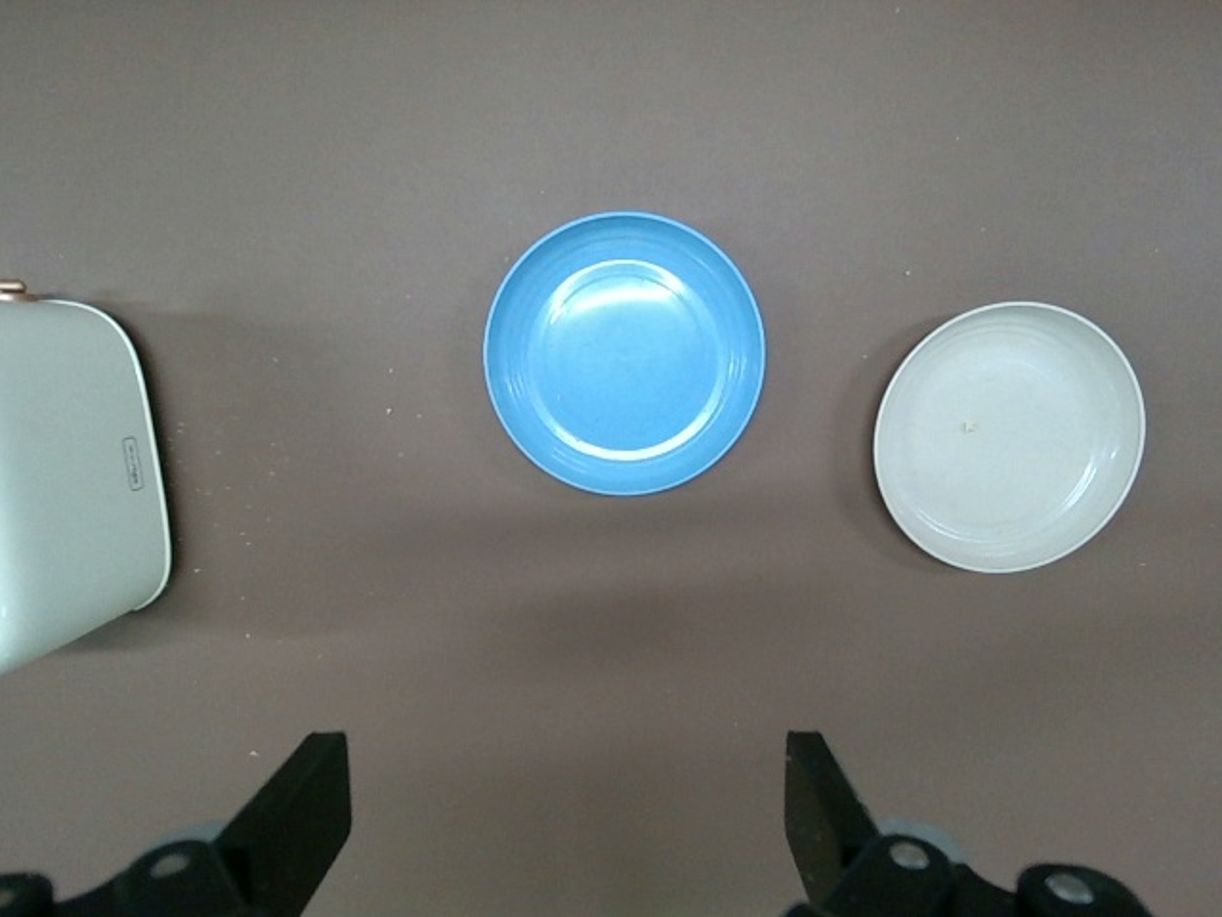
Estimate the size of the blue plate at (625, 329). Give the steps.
Real size ≈ 20.0 cm
Edge pixels: (624, 213), (624, 493)
Size in the image = 493 - 213 = 280 px
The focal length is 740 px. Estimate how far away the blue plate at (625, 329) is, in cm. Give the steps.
Distance = focal length * real size / size in the image = 740 * 20.0 / 280 = 52.9 cm
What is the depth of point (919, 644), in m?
0.585
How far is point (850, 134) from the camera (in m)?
0.526
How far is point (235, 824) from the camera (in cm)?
11.6
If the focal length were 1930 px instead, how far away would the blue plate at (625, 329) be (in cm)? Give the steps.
Distance = focal length * real size / size in the image = 1930 * 20.0 / 280 = 137.9 cm
